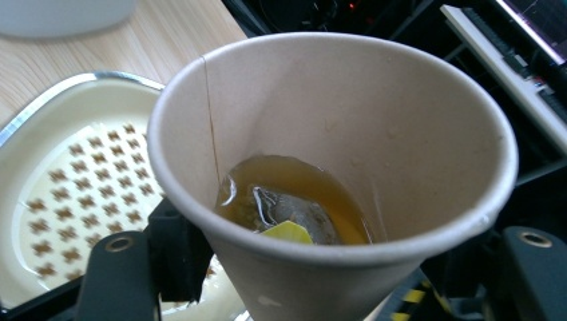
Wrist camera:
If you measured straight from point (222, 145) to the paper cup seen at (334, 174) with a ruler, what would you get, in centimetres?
Approx. 5.4cm
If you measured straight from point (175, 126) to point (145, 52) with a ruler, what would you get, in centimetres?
Approx. 35.0cm
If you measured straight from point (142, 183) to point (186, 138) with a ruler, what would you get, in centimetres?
Approx. 11.7cm
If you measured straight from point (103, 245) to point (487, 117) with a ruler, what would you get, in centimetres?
Approx. 9.2cm
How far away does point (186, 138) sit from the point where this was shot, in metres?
Approx. 0.079m
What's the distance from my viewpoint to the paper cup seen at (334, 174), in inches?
Approx. 5.0in
